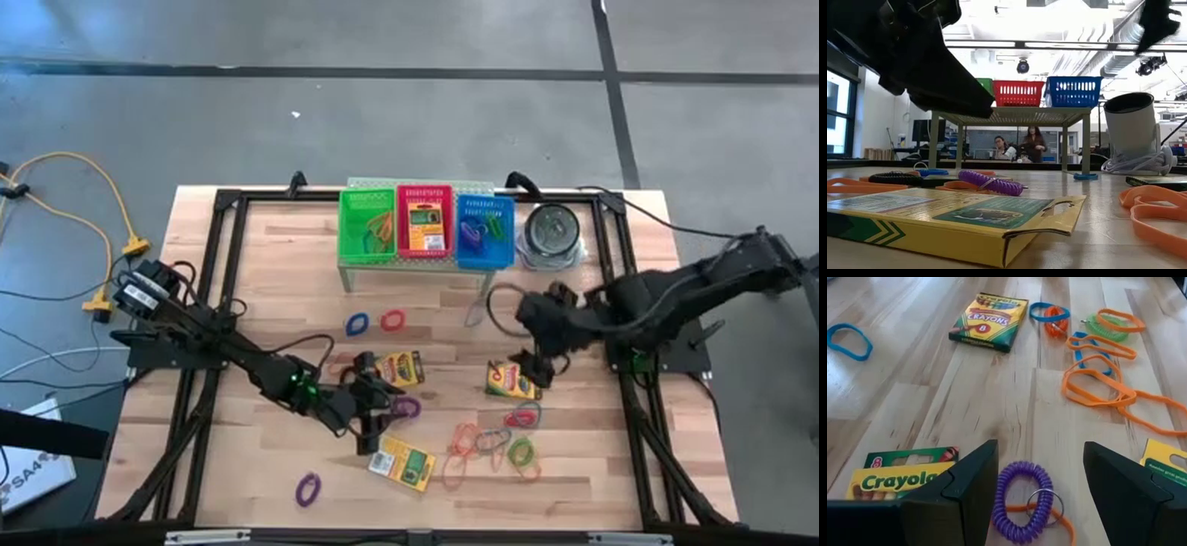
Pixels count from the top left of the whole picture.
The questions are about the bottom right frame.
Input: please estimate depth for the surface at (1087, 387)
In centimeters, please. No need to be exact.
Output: Somewhere near 24 centimeters.
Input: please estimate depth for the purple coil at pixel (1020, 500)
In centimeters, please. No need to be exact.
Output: Somewhere near 17 centimeters.
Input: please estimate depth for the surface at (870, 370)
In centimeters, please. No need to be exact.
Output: Somewhere near 25 centimeters.
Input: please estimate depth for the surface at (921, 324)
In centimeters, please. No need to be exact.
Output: Somewhere near 31 centimeters.
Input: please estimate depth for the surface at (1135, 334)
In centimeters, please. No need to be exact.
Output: Somewhere near 30 centimeters.
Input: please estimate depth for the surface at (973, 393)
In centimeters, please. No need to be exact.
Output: Somewhere near 23 centimeters.
